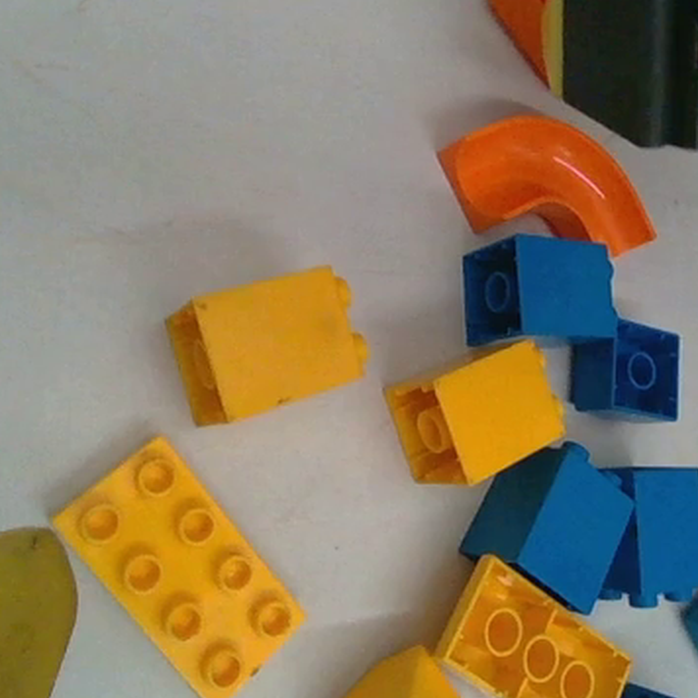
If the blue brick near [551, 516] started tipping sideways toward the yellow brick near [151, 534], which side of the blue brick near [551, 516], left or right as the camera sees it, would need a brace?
left

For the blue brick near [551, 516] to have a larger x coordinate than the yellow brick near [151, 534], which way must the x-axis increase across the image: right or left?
right

